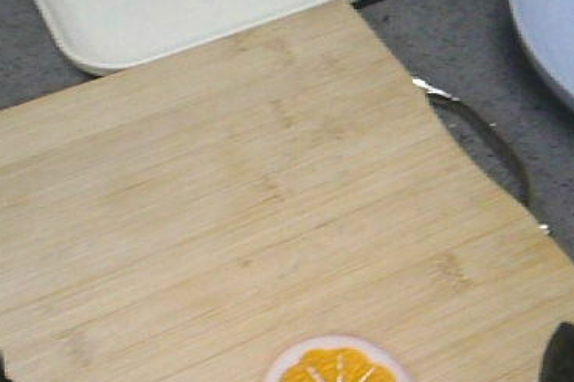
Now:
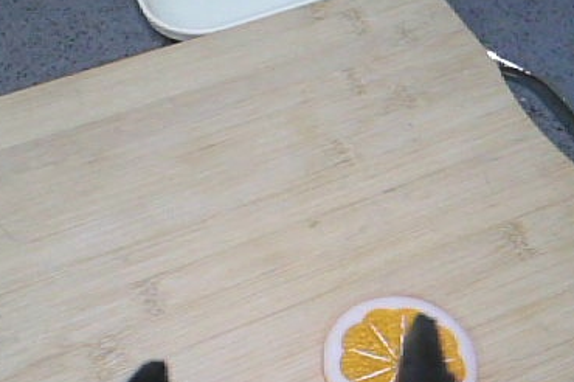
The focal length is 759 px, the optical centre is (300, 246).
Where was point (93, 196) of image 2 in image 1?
[13, 243]
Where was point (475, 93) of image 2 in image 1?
[404, 122]
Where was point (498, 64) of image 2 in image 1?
[425, 91]
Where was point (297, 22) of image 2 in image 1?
[222, 53]
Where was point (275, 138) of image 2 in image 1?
[203, 175]
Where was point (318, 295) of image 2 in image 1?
[253, 338]
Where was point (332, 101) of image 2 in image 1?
[261, 134]
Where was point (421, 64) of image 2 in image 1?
[349, 93]
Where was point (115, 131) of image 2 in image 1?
[35, 173]
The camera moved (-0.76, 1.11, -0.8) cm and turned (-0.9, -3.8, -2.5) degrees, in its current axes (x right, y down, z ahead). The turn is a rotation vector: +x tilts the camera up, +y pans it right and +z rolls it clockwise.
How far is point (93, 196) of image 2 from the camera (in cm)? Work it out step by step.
Same point in image 1: (13, 243)
Lens distortion: small
Corrected for the turn = (13, 243) rotated by (0.9, 3.8, 2.5) degrees = (70, 220)
Parallax in y = 220 - 196 = 24 px
Pixels from centre = 220 - 246 = -26 px
Depth = (focal length × move down - pixels from centre × move ahead) / parallax = (759 × 1.11 - (-26) × (-0.8)) / 24 = (842.49 - 20.8) / 24 = 821.69 / 24 = 34.2 cm
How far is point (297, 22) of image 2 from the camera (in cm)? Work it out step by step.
Same point in image 1: (222, 53)
Lens distortion: small
Corrected for the turn = (222, 53) rotated by (0.9, 3.8, 2.5) degrees = (281, 39)
Parallax in y = 39 - 22 = 17 px
Pixels from centre = 39 - 246 = -207 px
Depth = (focal length × move down - pixels from centre × move ahead) / parallax = (759 × 1.11 - (-207) × (-0.8)) / 17 = (842.49 - 165.6) / 17 = 676.89 / 17 = 39.8 cm
